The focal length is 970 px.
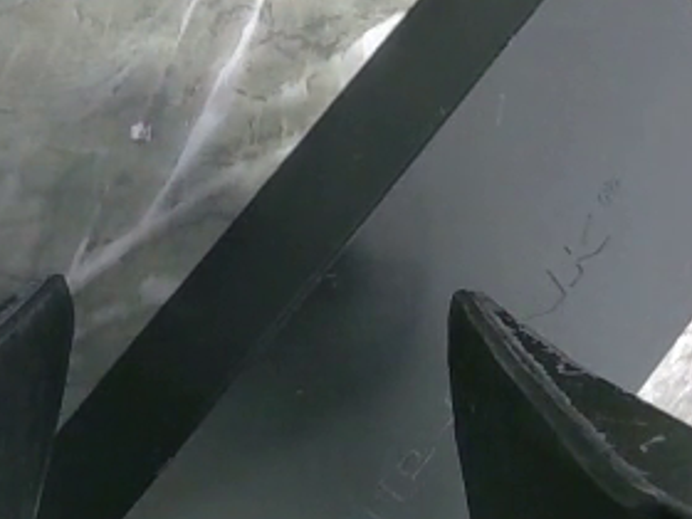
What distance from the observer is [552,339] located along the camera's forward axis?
0.191 metres

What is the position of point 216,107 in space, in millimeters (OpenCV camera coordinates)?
(-21, -25, 155)

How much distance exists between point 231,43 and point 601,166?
7.3 centimetres

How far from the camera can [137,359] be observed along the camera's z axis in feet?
0.527

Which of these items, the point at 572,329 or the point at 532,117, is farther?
the point at 572,329

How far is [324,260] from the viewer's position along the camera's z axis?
0.149m

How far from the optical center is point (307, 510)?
0.550 ft

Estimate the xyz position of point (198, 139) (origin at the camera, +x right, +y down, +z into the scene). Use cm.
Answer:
(-2.4, -2.0, 15.6)

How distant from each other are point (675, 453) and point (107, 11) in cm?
9.7

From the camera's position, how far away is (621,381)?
8.38 inches

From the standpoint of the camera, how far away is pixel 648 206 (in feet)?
0.636

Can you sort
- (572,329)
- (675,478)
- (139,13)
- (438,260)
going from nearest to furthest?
(675,478), (139,13), (438,260), (572,329)

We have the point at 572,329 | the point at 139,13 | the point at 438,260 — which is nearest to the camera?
the point at 139,13

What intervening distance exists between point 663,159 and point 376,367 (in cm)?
7.3

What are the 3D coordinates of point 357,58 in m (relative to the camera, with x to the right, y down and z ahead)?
(0.002, -0.035, 0.168)

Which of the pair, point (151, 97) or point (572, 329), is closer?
point (151, 97)

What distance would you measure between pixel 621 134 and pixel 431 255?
46mm

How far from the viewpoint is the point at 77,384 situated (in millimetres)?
160

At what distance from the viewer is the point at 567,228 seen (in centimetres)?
18.0

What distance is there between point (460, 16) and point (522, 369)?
0.248 feet

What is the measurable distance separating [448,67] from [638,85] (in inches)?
1.62

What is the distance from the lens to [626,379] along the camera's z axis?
0.702ft

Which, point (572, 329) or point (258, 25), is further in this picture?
point (572, 329)
